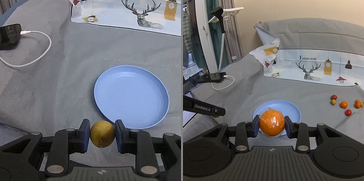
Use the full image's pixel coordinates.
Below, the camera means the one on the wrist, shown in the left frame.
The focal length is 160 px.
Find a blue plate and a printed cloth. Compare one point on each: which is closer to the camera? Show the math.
Blue plate: pixel (130, 78), depth: about 44.1 cm
Printed cloth: pixel (150, 6), depth: about 66.6 cm
Depths: 44.1 < 66.6
Closer: blue plate
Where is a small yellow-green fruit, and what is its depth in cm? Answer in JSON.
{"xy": [102, 134], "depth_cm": 12.7}
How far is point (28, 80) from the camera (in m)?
0.30
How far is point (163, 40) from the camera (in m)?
0.59
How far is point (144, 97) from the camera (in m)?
0.41
